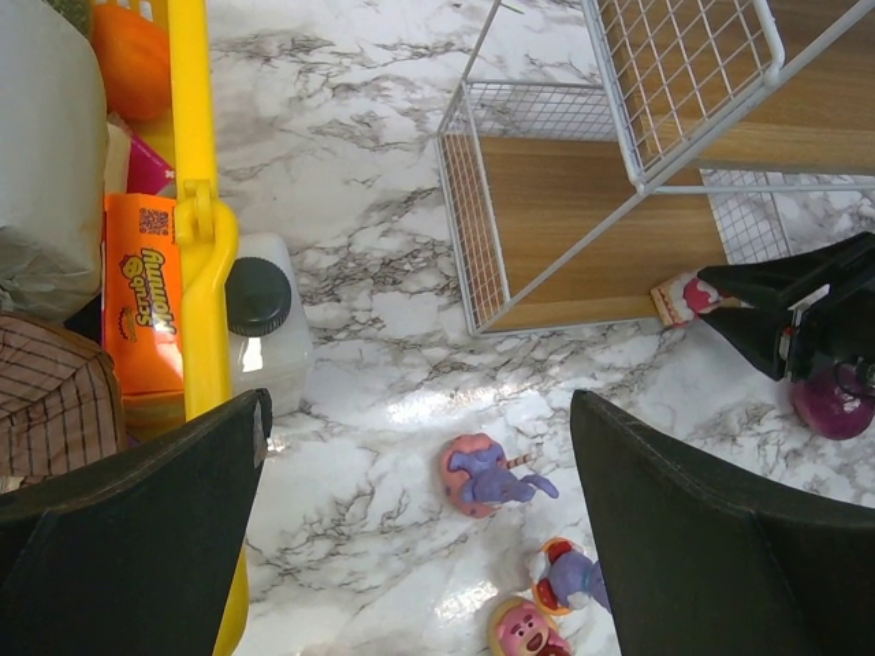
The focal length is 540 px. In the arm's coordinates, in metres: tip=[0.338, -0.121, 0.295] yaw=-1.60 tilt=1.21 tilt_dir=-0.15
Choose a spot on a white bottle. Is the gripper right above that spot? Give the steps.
White bottle: pixel (271, 345)
Spot straight below the gripper: (328, 471)
Gap right in the picture ≈ -0.044 m
Gap up in the picture ≈ 0.048 m
Picture right, in the arm's axes = (cos(yaw), sin(yaw)) = (cos(-1.60), sin(-1.60)) = (-0.029, -1.000)
Picture up, in the arm's axes = (-sin(yaw), cos(yaw)) = (1.000, -0.029)
Move = gap right · picture right + gap up · picture up = -0.044 · (-0.029, -1.000) + 0.048 · (1.000, -0.029) = (0.049, 0.043) m
Target = tip + move = (0.338, -0.121) + (0.049, 0.043) = (0.387, -0.078) m
Length of the move = √(0.049² + 0.043²) = 0.065 m
Lined up (within 0.02 m)? 0.065 ≥ 0.02, so no
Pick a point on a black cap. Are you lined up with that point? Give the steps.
Black cap: pixel (256, 287)
Spot straight below the gripper: (328, 471)
Gap right in the picture ≈ -0.053 m
Gap up in the picture ≈ 0.069 m
Picture right, in the arm's axes = (cos(yaw), sin(yaw)) = (cos(-1.60), sin(-1.60)) = (-0.029, -1.000)
Picture up, in the arm's axes = (-sin(yaw), cos(yaw)) = (1.000, -0.029)
Move = gap right · picture right + gap up · picture up = -0.053 · (-0.029, -1.000) + 0.069 · (1.000, -0.029) = (0.071, 0.051) m
Target = tip + move = (0.338, -0.121) + (0.071, 0.051) = (0.409, -0.070) m
Length of the move = √(0.071² + 0.051²) = 0.087 m
Lined up (within 0.02 m)? 0.087 ≥ 0.02, so no
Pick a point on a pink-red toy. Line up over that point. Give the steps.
Pink-red toy: pixel (521, 629)
Spot straight below the gripper: (328, 471)
Gap right in the picture ≈ 0.139 m
Gap up in the picture ≈ -0.110 m
Picture right, in the arm's axes = (cos(yaw), sin(yaw)) = (cos(-1.60), sin(-1.60)) = (-0.029, -1.000)
Picture up, in the arm's axes = (-sin(yaw), cos(yaw)) = (1.000, -0.029)
Move = gap right · picture right + gap up · picture up = 0.139 · (-0.029, -1.000) + (-0.110) · (1.000, -0.029) = (-0.114, -0.136) m
Target = tip + move = (0.338, -0.121) + (-0.114, -0.136) = (0.224, -0.257) m
Length of the move = √((-0.114)² + (-0.136)²) = 0.177 m
Already lined up (within 0.02 m)? 0.177 ≥ 0.02, so no
